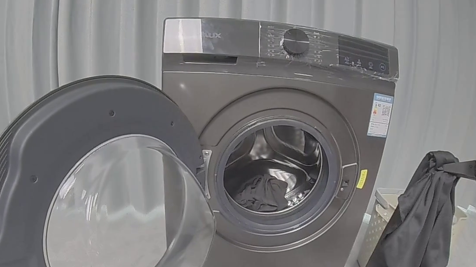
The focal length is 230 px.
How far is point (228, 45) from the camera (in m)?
0.470
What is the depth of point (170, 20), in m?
0.467
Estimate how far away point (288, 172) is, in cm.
84.5
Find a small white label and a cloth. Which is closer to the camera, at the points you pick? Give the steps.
Small white label: at (381, 109), depth ≈ 49.8 cm
Cloth: at (264, 193), depth ≈ 76.2 cm
Compare the depths: 49.8 < 76.2
Closer to the camera: small white label
